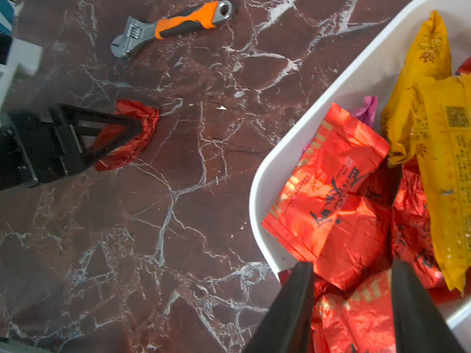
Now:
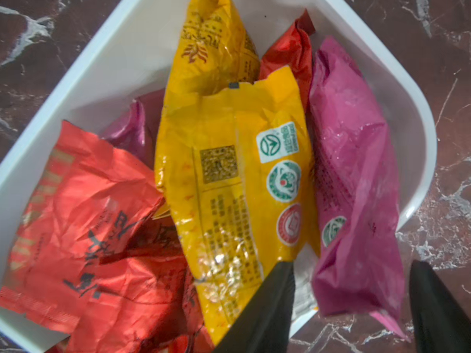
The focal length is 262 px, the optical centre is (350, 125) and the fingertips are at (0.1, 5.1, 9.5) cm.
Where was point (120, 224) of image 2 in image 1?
[353, 176]
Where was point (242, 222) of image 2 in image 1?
out of view
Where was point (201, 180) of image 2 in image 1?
[447, 124]
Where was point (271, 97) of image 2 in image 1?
out of view
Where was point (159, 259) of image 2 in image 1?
[378, 206]
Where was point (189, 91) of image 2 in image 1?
[428, 76]
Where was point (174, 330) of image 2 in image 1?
[380, 269]
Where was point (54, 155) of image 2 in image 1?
[323, 124]
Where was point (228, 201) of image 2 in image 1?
[467, 140]
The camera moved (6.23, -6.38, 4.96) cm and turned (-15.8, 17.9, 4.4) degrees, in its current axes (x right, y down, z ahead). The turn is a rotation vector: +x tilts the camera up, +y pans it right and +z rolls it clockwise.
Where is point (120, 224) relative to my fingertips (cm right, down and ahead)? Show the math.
In image 1: (353, 176)
Lens distortion: small
With the camera's turn undone = (353, 176) rotated by (15.8, -17.9, -4.4) degrees = (270, 106)
Shift in x = 270 - 120 = 150 px
Pixels from centre = 270 - 350 = -80 px
Depth = (focal length * move right - pixels from centre * move ahead) / shift = (262 * 6.23 - (-80) * 4.96) / 150 = (1632.26 - (-396.8)) / 150 = 2029.06 / 150 = 13.5 cm
Right of the camera ~ -11.9 cm
Down from the camera ~ 4.8 cm
Offset = (right, down, depth) - fingertips = (-11.9, 4.8, 13.5) - (0.1, 5.1, 9.5) = (-12.0, -0.3, 4.0) cm
Would the fingertips close on that exact spot? no
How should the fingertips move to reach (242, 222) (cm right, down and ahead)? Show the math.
In image 1: out of view, so can't triangulate
Depth by eye ~ 10.1 cm
Right of the camera ~ -4.2 cm
Down from the camera ~ 3.5 cm
Offset = (right, down, depth) - fingertips = (-4.2, 3.5, 10.1) - (0.1, 5.1, 9.5) = (-4.3, -1.6, 0.6) cm
Would the fingertips close on that exact spot? maybe
